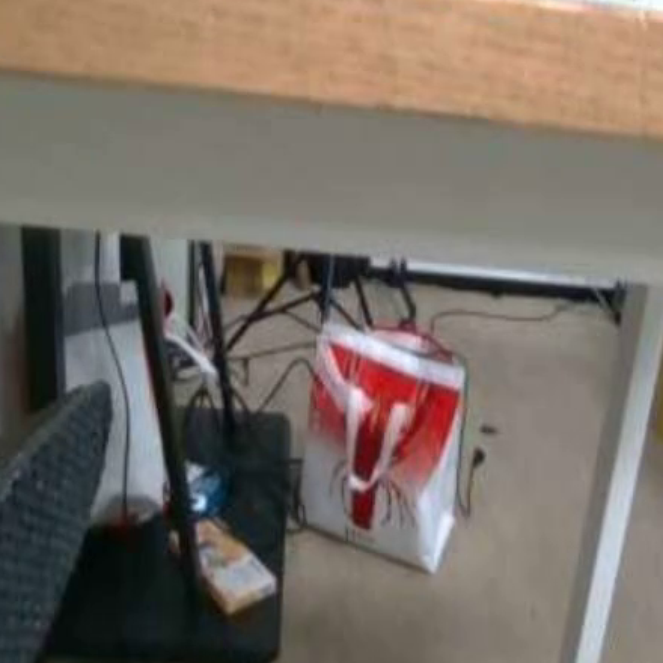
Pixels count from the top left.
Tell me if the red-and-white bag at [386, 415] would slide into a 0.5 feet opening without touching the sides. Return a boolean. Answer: false
